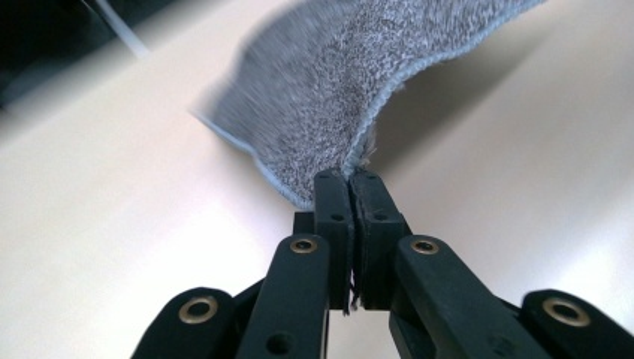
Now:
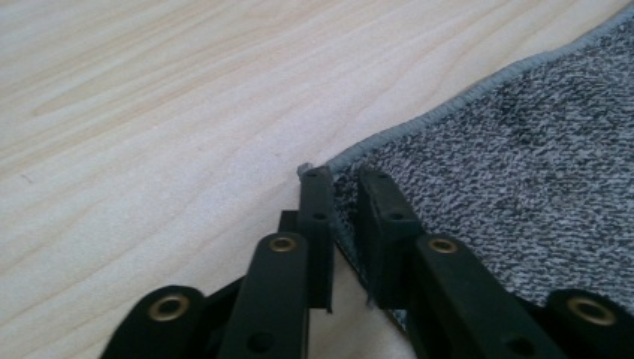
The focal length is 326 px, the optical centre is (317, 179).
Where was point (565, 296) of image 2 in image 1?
on the gripper
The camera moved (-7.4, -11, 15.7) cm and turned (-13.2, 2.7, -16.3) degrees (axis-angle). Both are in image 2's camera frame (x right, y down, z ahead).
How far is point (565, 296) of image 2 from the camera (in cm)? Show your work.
Match in image 1: it moves with the camera, so can't triangulate
Estimated depth ≈ 6.0 cm
